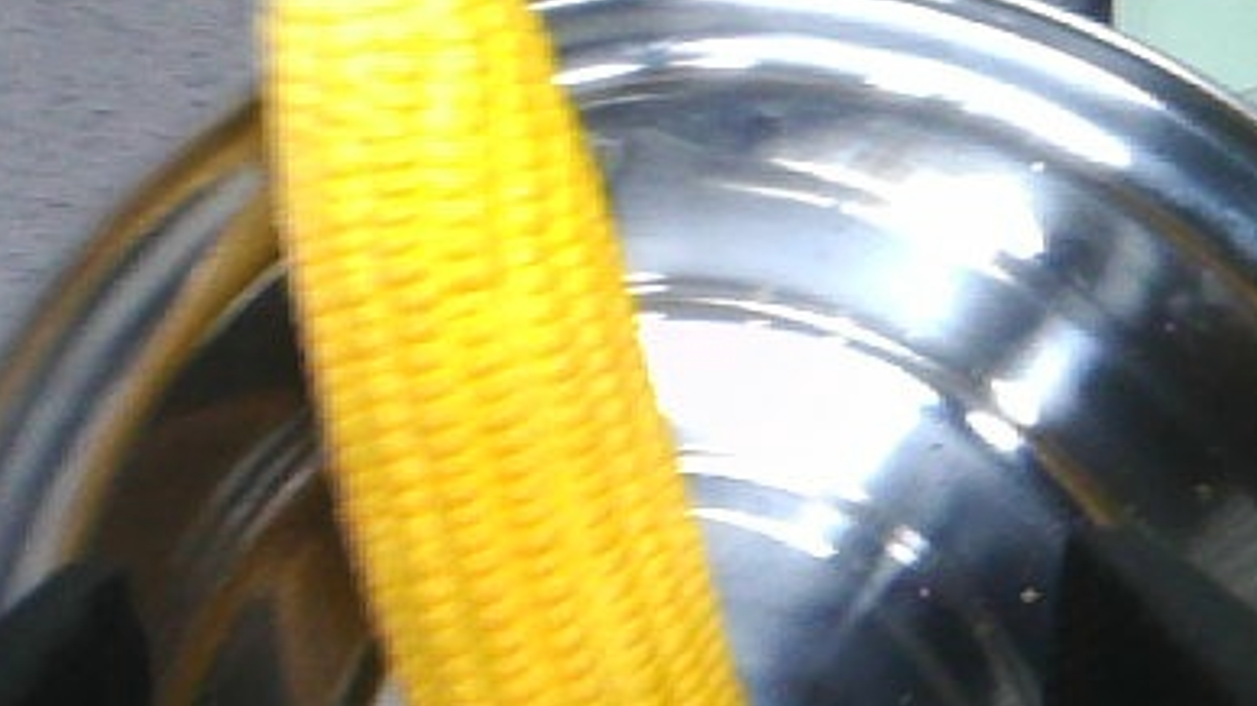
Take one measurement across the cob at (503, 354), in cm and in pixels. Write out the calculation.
Physical span ≈ 4.4 cm
Endpoints: (317, 406), (632, 319)
Apparent span = √((632 - 317)² + (406 - 319)²) = 327 px
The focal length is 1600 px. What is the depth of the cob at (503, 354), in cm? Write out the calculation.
Distance from the camera = focal length × physical span / apparent span = 1600 × 4.4 / 327 = 21.5 cm
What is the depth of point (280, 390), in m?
0.246
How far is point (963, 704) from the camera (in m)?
0.302
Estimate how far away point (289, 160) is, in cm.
20.6
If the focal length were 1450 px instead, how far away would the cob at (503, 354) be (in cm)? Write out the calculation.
Distance from the camera = focal length × physical span / apparent span = 1450 × 4.4 / 327 = 19.5 cm
